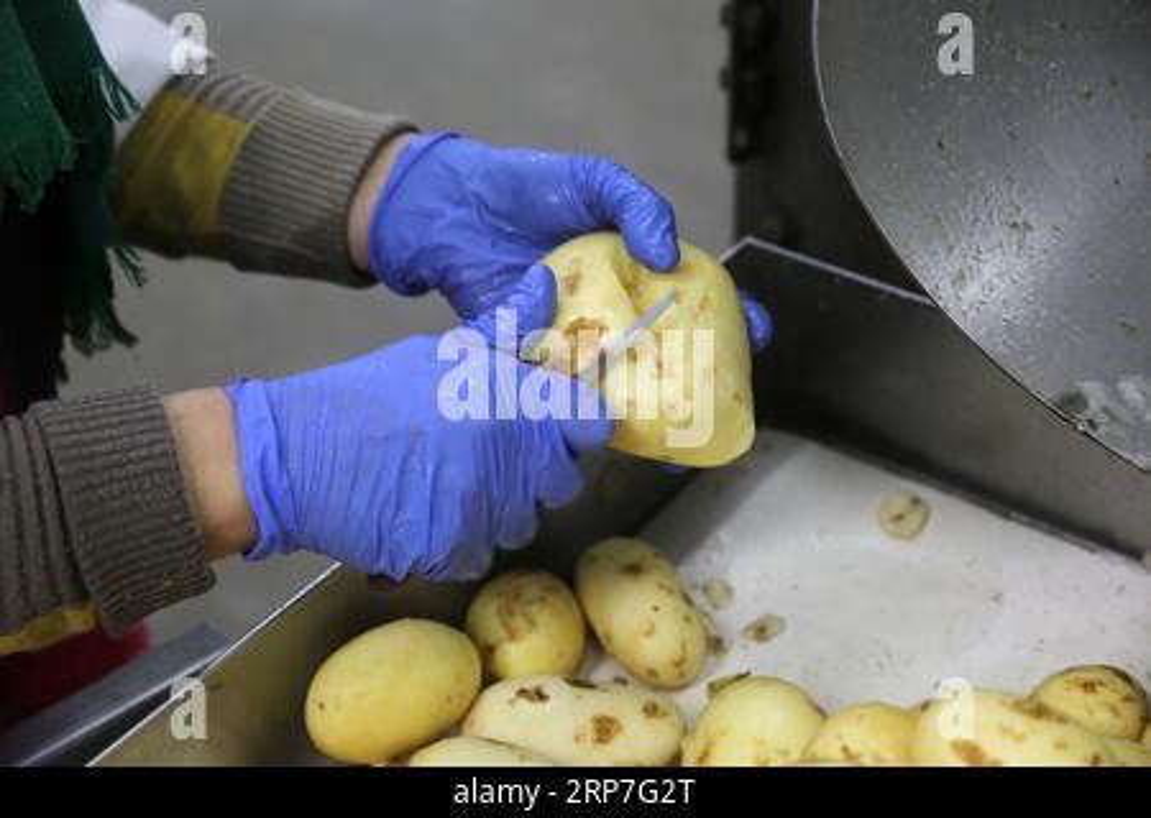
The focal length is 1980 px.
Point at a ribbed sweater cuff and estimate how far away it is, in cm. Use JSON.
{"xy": [124, 502], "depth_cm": 77.0}
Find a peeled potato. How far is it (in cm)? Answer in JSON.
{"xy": [671, 359], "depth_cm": 83.6}
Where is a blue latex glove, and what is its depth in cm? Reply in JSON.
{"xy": [507, 221], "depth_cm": 94.0}
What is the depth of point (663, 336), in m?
0.840
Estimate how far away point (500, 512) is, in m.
0.831
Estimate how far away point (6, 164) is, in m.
0.827
